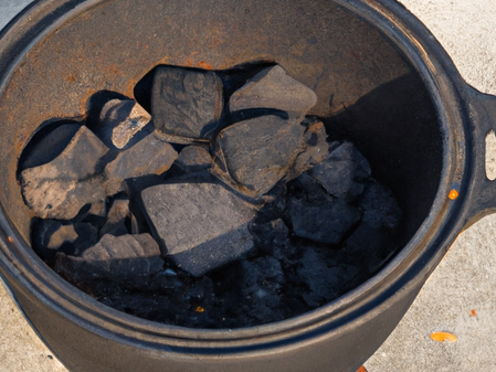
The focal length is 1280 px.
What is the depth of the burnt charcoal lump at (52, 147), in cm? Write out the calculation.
Edge pixels: (66, 120), (19, 172)
Real span ≈ 5.3 cm
Span in the image = √((66 - 19)² + (172 - 120)²) = 70 px
Depth = focal length · real span / span in the image = 1280 · 5.3 / 70 = 96.9 cm
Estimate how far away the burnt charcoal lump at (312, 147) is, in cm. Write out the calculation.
Edge pixels: (317, 121), (293, 179)
Real span ≈ 4.9 cm
Span in the image = √((317 - 293)² + (179 - 121)²) = 63 px
Depth = focal length · real span / span in the image = 1280 · 4.9 / 63 = 99.6 cm
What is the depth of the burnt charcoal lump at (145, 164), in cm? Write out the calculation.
Edge pixels: (103, 186), (170, 144)
Real span ≈ 6.1 cm
Span in the image = √((170 - 103)² + (186 - 144)²) = 79 px
Depth = focal length · real span / span in the image = 1280 · 6.1 / 79 = 98.8 cm
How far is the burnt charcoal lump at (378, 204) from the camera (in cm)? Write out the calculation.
Edge pixels: (360, 199), (401, 216)
Real span ≈ 3.4 cm
Span in the image = √((401 - 360)² + (216 - 199)²) = 44 px
Depth = focal length · real span / span in the image = 1280 · 3.4 / 44 = 98.9 cm
